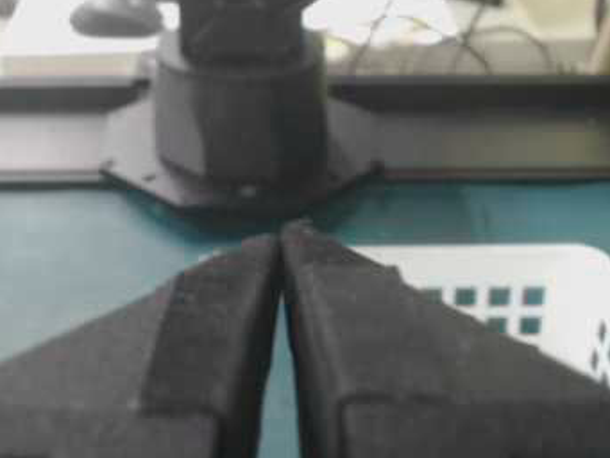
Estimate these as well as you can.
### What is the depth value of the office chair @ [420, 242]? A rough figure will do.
The camera can't see the office chair from here.

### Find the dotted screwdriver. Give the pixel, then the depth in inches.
I can't find the dotted screwdriver in this picture.

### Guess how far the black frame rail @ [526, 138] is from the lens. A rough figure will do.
I'd estimate 34 in.

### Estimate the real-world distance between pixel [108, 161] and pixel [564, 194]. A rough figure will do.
~12 in

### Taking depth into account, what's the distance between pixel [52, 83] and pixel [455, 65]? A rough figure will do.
Looks like 15 in.

